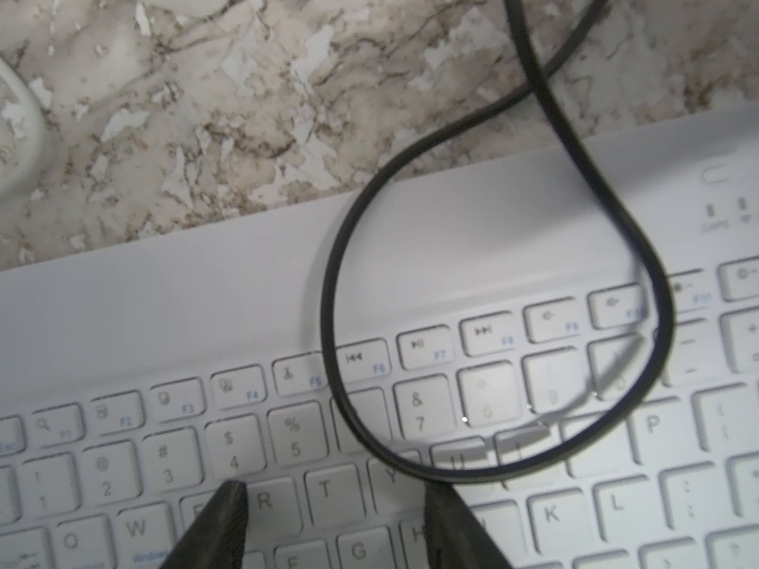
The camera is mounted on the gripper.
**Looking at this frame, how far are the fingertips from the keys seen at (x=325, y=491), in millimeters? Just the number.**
7

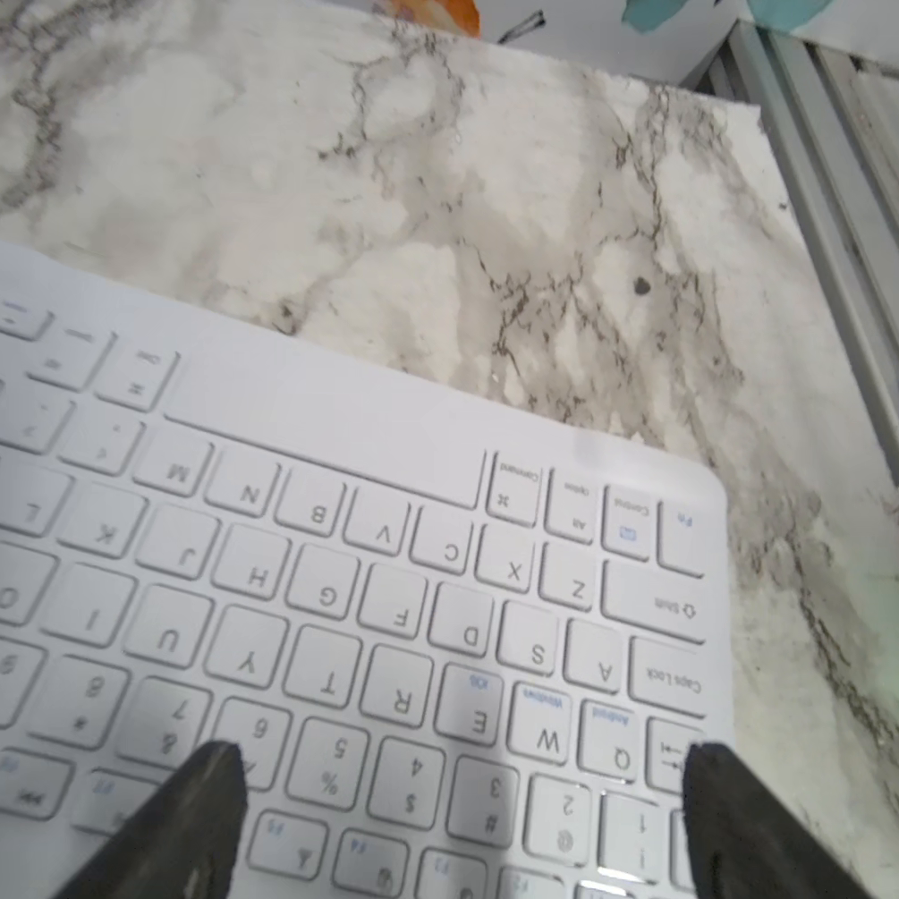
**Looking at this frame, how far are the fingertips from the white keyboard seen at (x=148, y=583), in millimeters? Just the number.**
84

